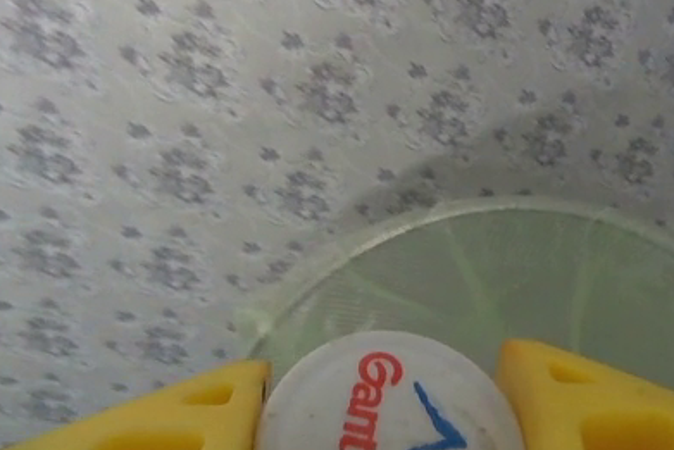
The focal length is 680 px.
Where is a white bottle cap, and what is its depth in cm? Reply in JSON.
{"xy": [388, 440], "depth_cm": 7.0}
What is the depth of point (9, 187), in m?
0.437
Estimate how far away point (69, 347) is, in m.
0.527
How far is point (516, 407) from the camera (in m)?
0.077
